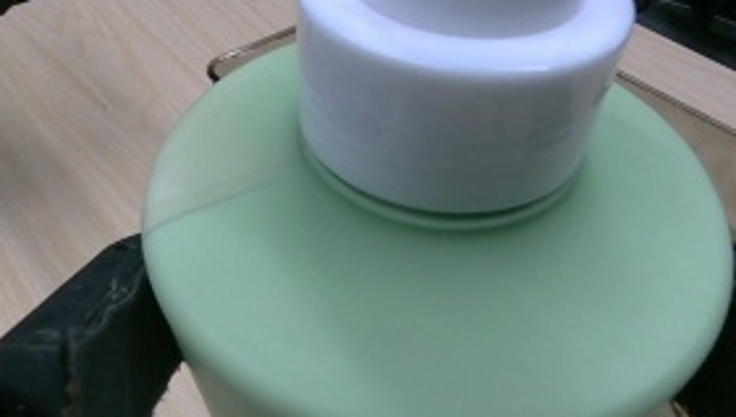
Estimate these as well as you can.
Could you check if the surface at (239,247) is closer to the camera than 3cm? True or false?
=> false
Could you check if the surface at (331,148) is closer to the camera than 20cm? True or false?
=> true
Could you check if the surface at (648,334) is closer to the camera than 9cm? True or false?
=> true
